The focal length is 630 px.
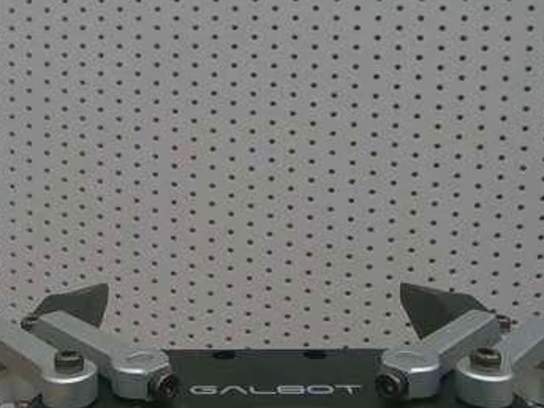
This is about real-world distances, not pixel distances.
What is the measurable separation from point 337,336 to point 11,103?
36.4 centimetres

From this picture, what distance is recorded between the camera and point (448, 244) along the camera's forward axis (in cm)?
54.0

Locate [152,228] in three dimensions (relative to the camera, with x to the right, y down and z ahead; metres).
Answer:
(-0.109, 0.022, 0.562)

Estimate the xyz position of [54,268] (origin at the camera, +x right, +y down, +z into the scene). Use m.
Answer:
(-0.204, 0.060, 0.576)

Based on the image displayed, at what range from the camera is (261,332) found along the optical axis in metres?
0.566

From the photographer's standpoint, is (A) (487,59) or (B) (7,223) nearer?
(A) (487,59)

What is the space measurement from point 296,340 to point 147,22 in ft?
1.019

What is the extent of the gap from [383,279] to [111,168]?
0.259 meters

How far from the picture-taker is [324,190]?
54.2 centimetres

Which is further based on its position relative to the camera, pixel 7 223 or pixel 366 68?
pixel 7 223

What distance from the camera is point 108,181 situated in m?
0.559

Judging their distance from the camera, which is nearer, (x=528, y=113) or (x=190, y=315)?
(x=528, y=113)

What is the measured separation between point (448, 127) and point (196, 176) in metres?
0.218

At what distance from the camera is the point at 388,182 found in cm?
53.7

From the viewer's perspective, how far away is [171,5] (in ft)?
1.744

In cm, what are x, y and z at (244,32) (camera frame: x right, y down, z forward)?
(-2.4, -14.8, 52.9)

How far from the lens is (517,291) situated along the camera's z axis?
0.541 m

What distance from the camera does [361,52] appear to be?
52.3 centimetres

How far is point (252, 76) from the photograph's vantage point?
0.534 meters

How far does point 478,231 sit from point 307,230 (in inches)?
5.58

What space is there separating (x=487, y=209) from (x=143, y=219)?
297 mm
